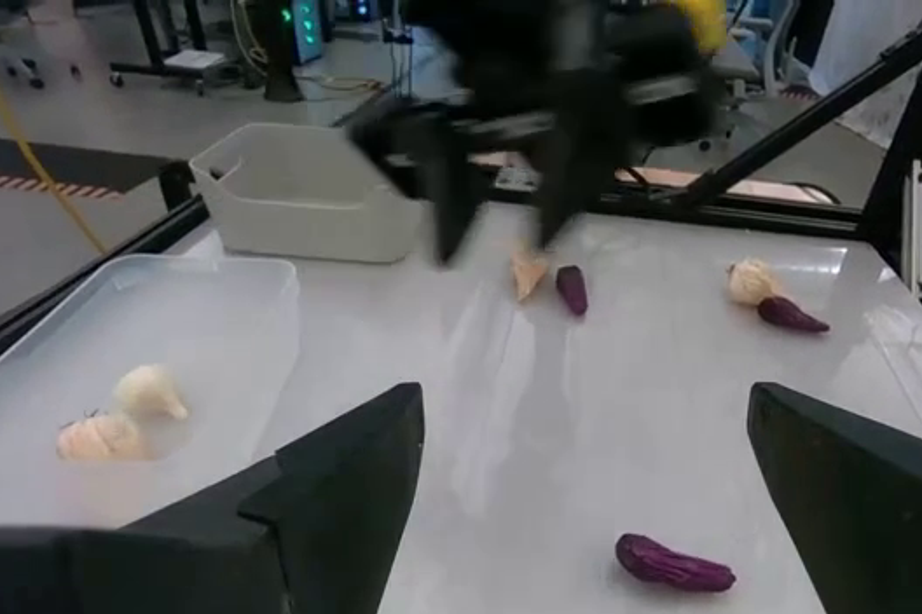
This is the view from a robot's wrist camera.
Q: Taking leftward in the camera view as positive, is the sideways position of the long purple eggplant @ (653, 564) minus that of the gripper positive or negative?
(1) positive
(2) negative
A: (2)
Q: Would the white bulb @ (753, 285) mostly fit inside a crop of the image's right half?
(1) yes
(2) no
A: (1)
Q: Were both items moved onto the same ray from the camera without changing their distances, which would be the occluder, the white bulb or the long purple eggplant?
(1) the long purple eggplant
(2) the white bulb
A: (1)
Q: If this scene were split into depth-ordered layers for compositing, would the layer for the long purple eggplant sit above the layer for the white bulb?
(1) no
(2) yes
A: (2)
